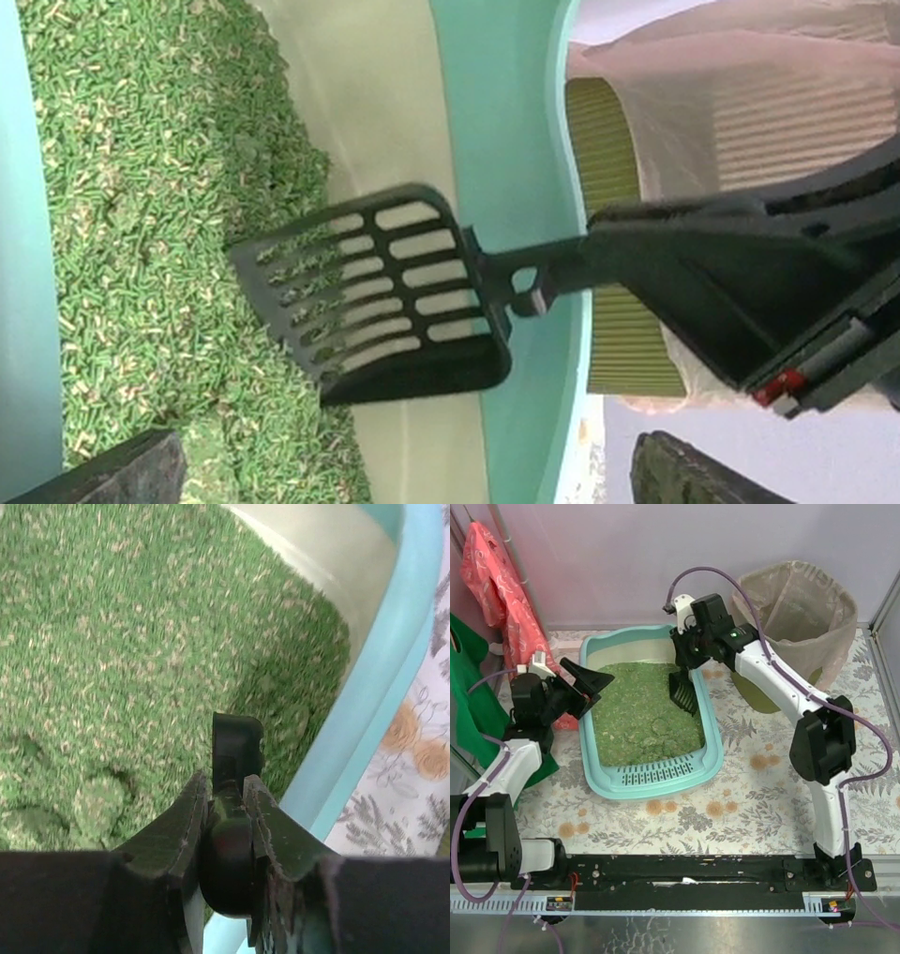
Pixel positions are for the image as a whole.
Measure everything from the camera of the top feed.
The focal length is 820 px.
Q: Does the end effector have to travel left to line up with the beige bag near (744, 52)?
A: No
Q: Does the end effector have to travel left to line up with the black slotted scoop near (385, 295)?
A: Yes
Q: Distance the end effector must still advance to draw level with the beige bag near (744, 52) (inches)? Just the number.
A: 11.7
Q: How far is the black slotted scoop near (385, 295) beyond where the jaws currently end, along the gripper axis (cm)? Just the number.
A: 16.9
